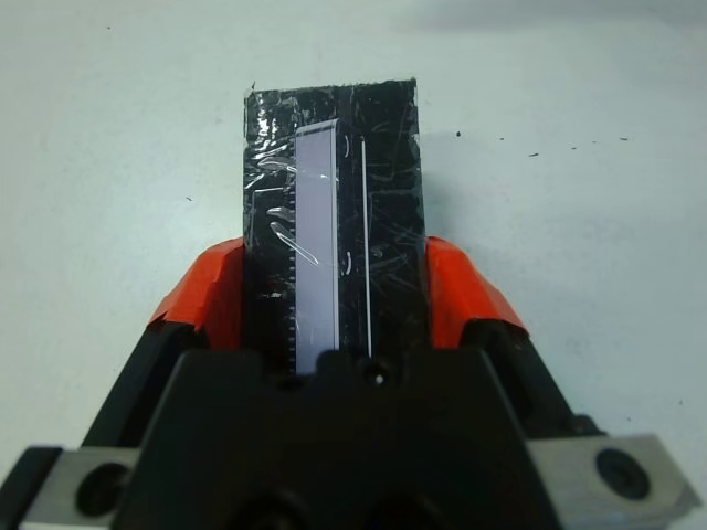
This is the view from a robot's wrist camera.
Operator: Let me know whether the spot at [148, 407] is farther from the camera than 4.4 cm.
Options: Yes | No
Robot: Yes
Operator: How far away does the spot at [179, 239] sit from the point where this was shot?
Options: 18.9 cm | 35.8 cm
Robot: 18.9 cm
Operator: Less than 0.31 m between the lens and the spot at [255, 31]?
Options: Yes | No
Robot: Yes
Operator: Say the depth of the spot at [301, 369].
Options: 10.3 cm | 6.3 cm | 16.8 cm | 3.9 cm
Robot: 10.3 cm
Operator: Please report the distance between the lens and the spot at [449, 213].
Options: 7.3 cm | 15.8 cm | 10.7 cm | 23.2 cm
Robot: 15.8 cm
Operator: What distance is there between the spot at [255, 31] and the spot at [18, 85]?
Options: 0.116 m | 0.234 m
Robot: 0.234 m
